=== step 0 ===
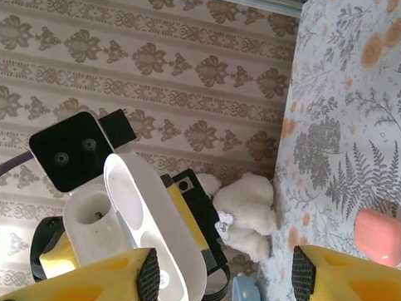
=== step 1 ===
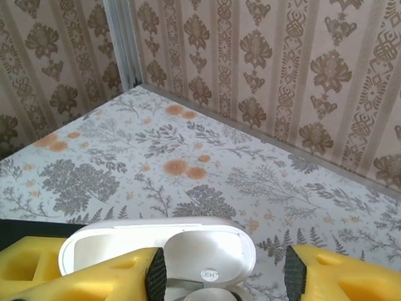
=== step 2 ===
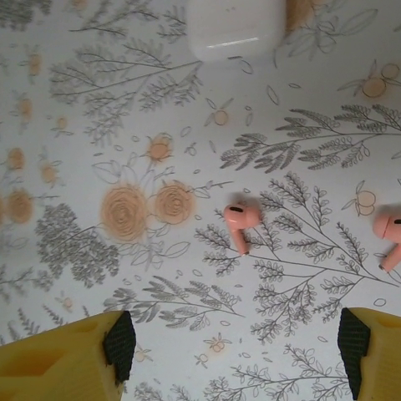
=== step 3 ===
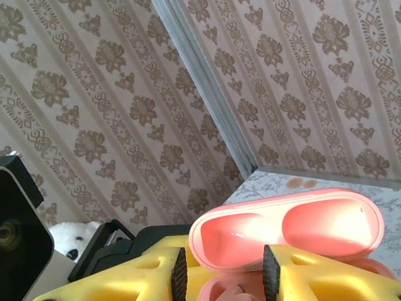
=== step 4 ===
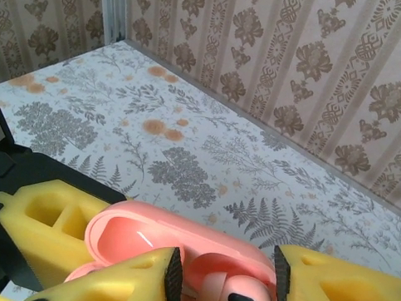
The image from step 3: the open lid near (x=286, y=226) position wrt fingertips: 2 cm right / 0 cm up / 1 cm forward
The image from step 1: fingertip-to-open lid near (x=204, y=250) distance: 1 cm
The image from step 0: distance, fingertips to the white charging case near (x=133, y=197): 4 cm
